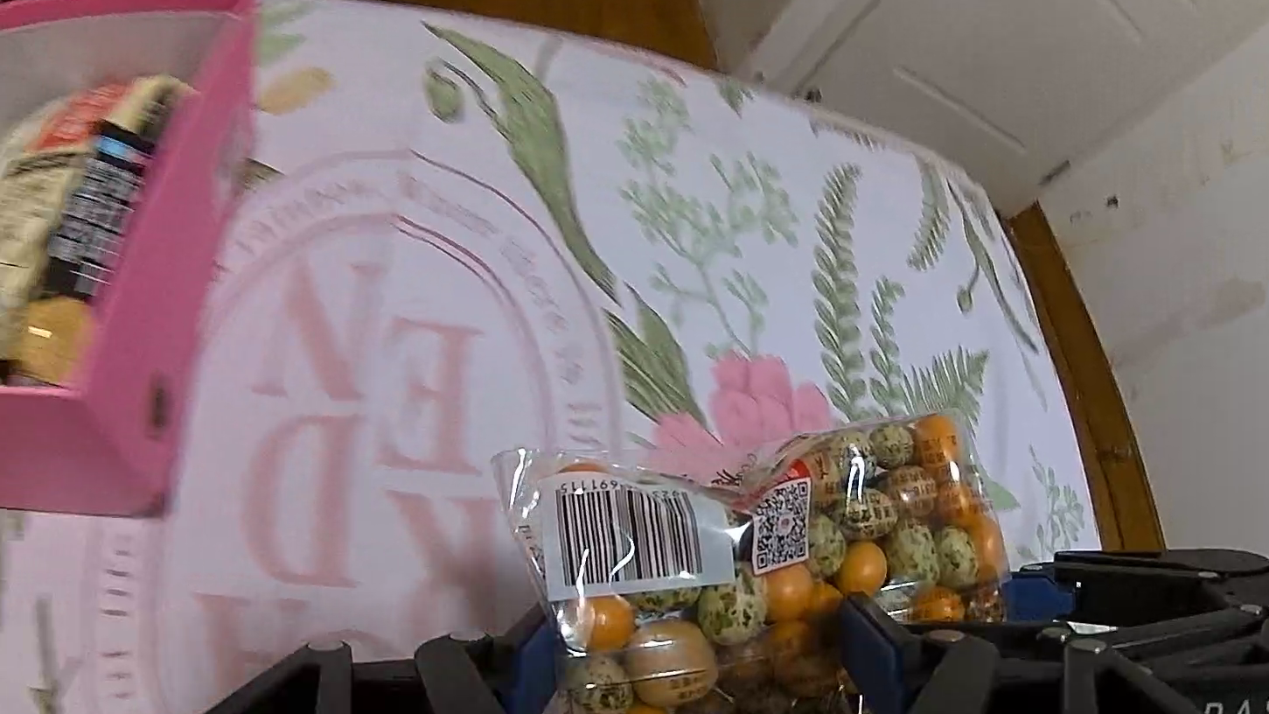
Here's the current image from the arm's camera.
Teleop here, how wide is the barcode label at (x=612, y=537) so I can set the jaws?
Approx. 2.3cm.
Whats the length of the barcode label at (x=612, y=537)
Approx. 4.1cm.
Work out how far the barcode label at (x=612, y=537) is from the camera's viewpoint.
Approx. 13.8cm.
